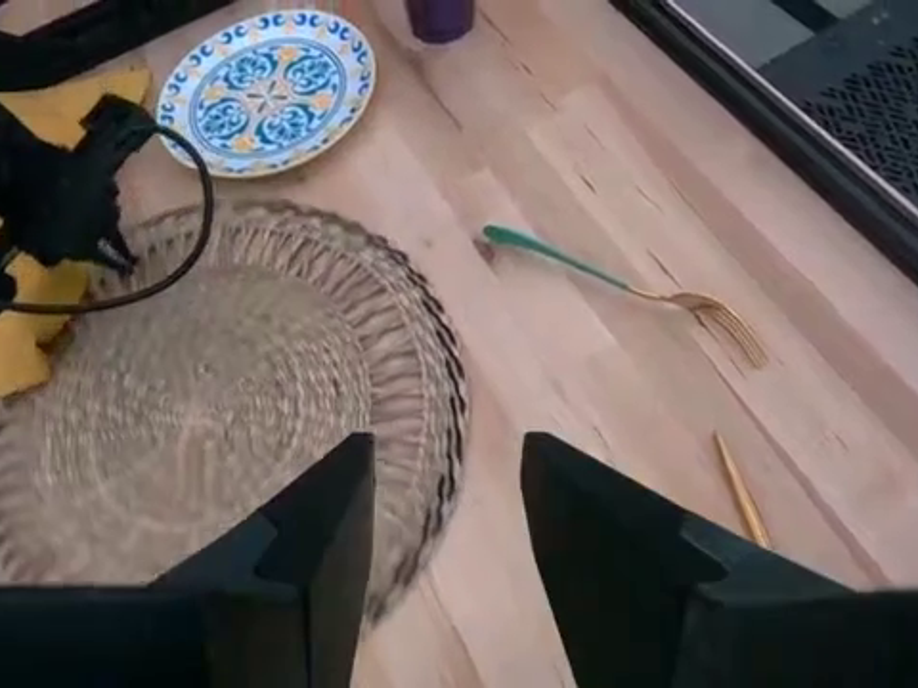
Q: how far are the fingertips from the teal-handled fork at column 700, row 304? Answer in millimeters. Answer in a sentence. That's about 366 mm.
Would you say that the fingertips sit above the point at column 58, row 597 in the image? Yes.
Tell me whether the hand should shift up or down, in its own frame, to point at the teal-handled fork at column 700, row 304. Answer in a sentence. The gripper should go down.
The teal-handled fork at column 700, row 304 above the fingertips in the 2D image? Yes.
